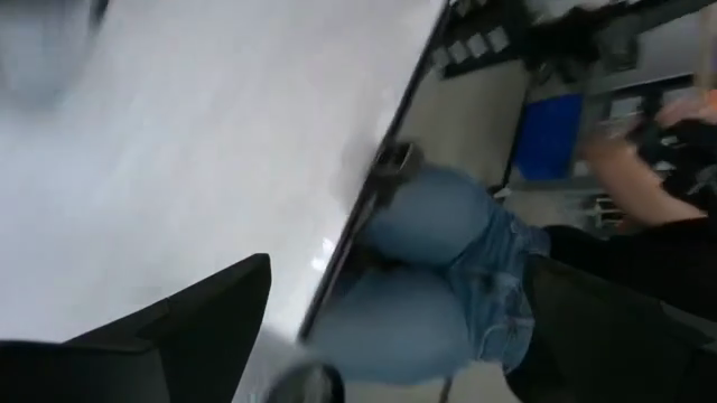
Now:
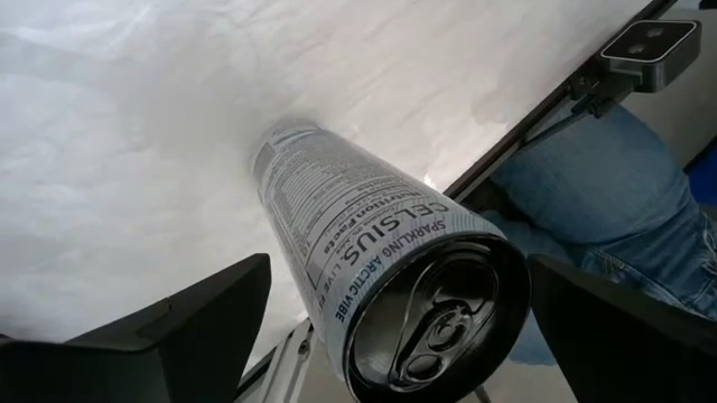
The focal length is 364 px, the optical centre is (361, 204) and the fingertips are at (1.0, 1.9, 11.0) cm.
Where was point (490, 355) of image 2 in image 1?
out of view
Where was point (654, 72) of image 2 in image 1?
[404, 174]
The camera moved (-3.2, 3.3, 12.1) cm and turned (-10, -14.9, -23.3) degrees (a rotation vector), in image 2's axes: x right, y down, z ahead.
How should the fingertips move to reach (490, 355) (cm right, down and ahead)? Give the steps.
In image 1: out of view, so can't triangulate
Estimated depth ≈ 10.6 cm
Right of the camera = (x - centre x) × depth / focal length = (490 - 361) × 10.6 / 364 = 3.8 cm
Down from the camera = (y - centre y) × depth / focal length = (355 - 204) × 10.6 / 364 = 4.4 cm
Offset = (right, down, depth) - fingertips = (3.8, 4.4, 10.6) - (1.0, 1.9, 11.0) = (2.8, 2.5, -0.4) cm
Between the fingers? no
